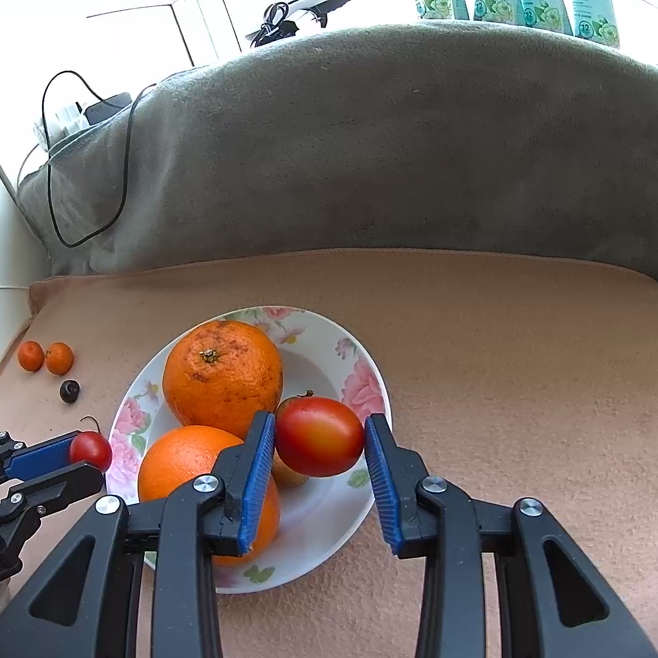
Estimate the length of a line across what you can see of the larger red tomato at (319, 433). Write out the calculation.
Physical size ≈ 3.0 cm
Edge pixels: (319, 396), (319, 476)
Size in the image = 476 − 396 = 80 px
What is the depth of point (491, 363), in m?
0.182
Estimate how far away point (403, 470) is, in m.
0.086
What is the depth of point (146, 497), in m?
0.119
